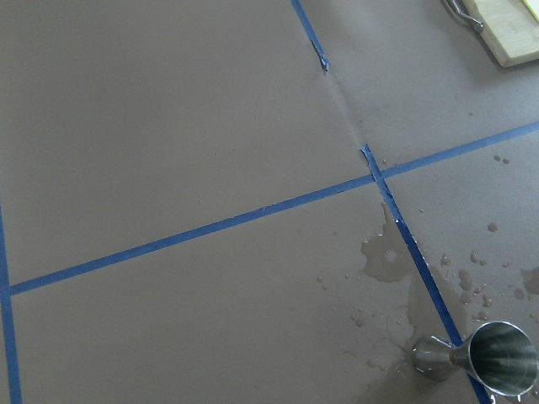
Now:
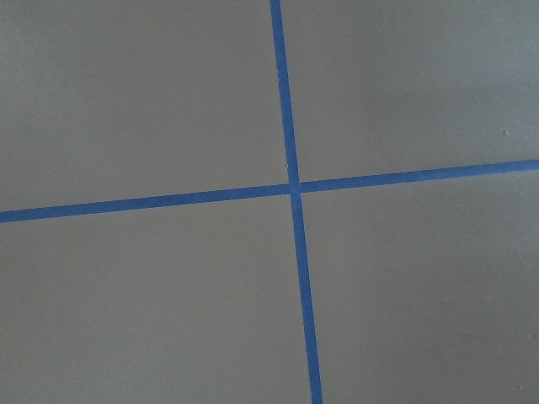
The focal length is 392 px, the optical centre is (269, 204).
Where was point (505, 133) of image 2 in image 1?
[200, 202]
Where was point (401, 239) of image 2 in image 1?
[111, 319]
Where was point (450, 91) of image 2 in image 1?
[146, 178]
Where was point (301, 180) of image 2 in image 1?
[10, 284]
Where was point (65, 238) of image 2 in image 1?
out of view
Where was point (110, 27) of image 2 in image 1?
out of view
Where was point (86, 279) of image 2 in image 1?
out of view
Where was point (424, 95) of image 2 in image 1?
[123, 186]
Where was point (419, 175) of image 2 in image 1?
[124, 255]
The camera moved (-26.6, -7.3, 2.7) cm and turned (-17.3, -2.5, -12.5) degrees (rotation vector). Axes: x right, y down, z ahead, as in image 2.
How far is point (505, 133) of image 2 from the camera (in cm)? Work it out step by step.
Match in image 1: (200, 202)
Lens distortion: small
Corrected for the turn = (200, 202) rotated by (17.3, 2.5, 12.5) degrees = (230, 67)
Shift in x = 230 - 505 = -275 px
Pixels from centre = 230 - 269 = -39 px
Depth = (focal length * move right - pixels from centre * move ahead) / shift = (392 * (-26.6) - (-39) * 2.7) / (-275) = (-10427.2 - (-105.3)) / (-275) = -10321.9 / (-275) = 37.5 cm
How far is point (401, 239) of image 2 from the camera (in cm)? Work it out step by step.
Match in image 1: (111, 319)
Lens distortion: small
Corrected for the turn = (111, 319) rotated by (17.3, 2.5, 12.5) degrees = (127, 164)
Shift in x = 127 - 401 = -274 px
Pixels from centre = 127 - 269 = -142 px
Depth = (focal length * move right - pixels from centre * move ahead) / shift = (392 * (-26.6) - (-142) * 2.7) / (-274) = (-10427.2 - (-383.4)) / (-274) = -10043.8 / (-274) = 36.7 cm
